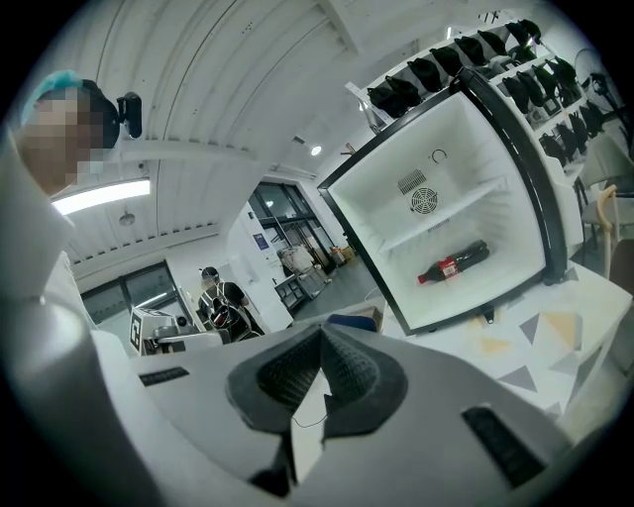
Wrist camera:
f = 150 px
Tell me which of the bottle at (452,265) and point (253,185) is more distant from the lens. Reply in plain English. That would be point (253,185).
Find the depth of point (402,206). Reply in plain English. Roughly 43.8 cm from the viewpoint.
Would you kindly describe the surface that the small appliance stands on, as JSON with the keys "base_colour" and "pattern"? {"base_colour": "white", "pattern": "grey and pale yellow triangles"}
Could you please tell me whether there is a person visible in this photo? Yes, there is.
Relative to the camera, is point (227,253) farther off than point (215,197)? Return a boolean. True
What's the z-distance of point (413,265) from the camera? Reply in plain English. Its depth is about 47.1 cm.
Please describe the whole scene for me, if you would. A gripper with dark, ridged jaws reaches into view in a bright indoor room with a white ribbed ceiling. Ahead of it, a small open fridge holding a dark bottle with a red label stands on a white surface with a geometric pattern. Two people can be seen on the left, and rows of black items hang on racks at the upper right.
